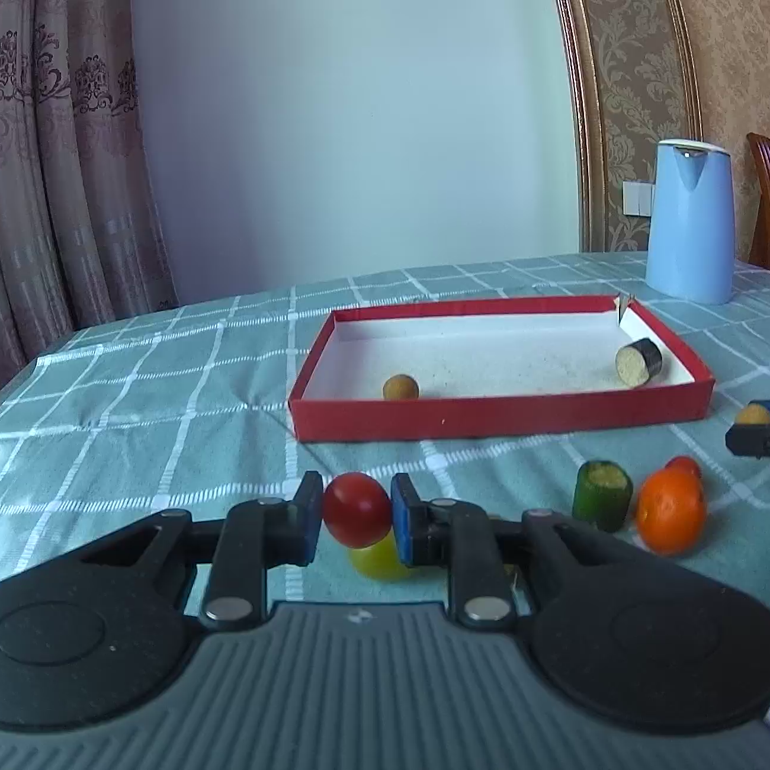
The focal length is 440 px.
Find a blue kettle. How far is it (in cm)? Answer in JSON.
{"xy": [692, 247], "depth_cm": 46.8}
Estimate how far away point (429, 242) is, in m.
1.186
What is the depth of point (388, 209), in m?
1.160
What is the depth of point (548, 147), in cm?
100.6
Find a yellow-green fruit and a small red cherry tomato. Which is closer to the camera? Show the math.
Yellow-green fruit: pixel (399, 386), depth ~ 31.9 cm
Small red cherry tomato: pixel (356, 506), depth ~ 13.6 cm
Depths: 13.6 < 31.9
Closer: small red cherry tomato
